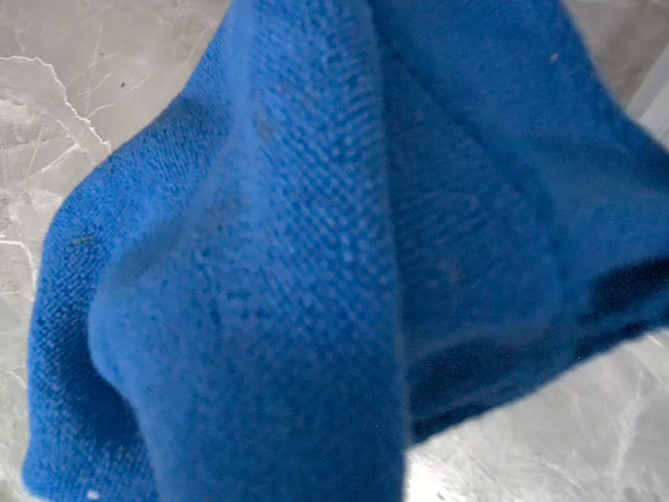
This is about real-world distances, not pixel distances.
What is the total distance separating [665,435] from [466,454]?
7.9cm

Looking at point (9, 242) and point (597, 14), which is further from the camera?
point (9, 242)

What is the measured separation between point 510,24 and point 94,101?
0.25 metres

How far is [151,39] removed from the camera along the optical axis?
25.7cm

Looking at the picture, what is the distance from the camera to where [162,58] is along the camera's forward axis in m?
0.26

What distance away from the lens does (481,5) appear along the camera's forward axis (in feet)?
0.31

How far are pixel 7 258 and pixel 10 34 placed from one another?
0.442 feet

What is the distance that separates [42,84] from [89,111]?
0.04 meters

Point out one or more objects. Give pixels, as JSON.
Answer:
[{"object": "blue cloth", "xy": [323, 208]}]

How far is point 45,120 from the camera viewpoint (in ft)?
0.87

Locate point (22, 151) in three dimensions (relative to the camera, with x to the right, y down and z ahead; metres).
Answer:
(-0.195, -0.057, 0.269)

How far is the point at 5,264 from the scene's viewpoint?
0.27m

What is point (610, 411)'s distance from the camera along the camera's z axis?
242 mm

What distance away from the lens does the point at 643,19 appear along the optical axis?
0.758 feet

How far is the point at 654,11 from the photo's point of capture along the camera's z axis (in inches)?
9.08

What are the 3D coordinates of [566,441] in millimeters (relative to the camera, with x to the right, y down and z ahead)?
(96, 75, 245)

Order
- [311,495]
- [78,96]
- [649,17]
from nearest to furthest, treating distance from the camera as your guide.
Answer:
1. [311,495]
2. [649,17]
3. [78,96]
